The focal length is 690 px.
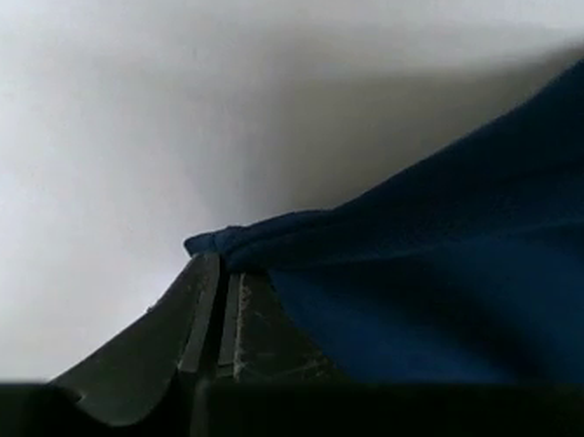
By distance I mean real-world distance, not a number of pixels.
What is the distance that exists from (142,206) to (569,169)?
0.136 m

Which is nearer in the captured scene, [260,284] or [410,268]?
[260,284]

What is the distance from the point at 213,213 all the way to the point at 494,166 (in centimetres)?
9.2

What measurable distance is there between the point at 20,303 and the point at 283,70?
154 millimetres

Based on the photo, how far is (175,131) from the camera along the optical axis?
21.4 cm

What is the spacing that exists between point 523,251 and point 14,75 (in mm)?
170

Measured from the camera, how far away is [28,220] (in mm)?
244

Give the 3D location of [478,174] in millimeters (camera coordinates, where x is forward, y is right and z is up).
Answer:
(206, 55, 13)

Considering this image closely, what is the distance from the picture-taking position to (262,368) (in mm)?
85

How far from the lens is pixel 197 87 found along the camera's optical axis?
0.203 metres

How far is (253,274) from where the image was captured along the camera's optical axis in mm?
129

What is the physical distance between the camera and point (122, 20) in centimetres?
19.1

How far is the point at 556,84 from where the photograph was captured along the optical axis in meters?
0.190

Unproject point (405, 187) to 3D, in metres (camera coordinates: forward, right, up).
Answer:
(0.214, 0.035, 0.010)

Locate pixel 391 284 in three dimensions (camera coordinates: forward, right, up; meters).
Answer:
(0.236, 0.033, -0.022)

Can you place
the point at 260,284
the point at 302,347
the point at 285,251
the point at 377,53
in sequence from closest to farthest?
the point at 302,347 → the point at 260,284 → the point at 377,53 → the point at 285,251

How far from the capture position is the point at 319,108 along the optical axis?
0.670 feet

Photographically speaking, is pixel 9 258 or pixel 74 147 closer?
pixel 74 147

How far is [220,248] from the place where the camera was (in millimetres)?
227

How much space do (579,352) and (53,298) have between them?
198 mm

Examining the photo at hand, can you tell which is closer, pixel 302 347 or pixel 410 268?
pixel 302 347

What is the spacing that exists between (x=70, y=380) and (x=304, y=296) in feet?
0.515

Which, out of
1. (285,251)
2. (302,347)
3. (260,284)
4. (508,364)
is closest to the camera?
(302,347)
